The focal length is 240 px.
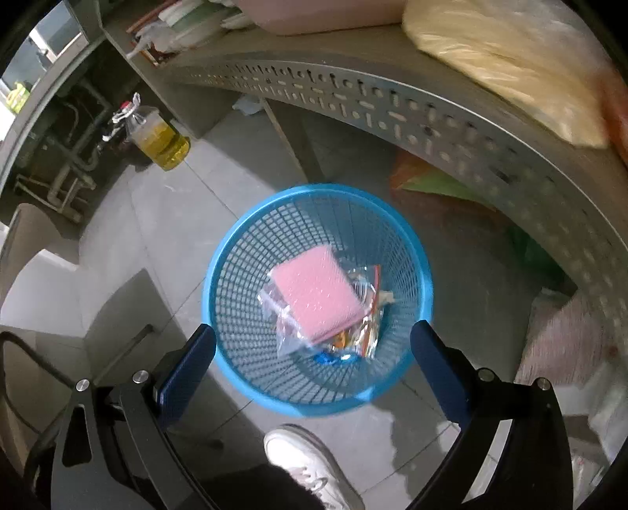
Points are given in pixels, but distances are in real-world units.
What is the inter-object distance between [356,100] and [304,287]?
0.205 metres

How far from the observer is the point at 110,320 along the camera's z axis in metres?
0.628

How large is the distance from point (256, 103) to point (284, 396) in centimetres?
87.5

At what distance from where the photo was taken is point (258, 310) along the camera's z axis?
33.1 cm

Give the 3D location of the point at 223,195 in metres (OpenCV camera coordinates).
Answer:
(-0.244, -0.175, 0.629)

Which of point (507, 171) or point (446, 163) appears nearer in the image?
point (507, 171)

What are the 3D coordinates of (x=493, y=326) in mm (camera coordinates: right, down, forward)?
(325, 121, 329)

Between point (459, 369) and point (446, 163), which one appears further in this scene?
point (446, 163)

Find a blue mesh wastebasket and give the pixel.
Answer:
(243, 251)

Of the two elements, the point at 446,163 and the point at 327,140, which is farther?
the point at 327,140

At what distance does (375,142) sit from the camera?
53.0cm

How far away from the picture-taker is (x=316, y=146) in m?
0.580

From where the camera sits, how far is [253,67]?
190 mm

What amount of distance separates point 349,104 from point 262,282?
0.259 meters

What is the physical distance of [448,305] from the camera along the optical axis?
37.1 centimetres

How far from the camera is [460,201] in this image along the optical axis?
0.341 metres

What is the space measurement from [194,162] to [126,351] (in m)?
0.686

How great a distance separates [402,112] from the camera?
12.4 centimetres
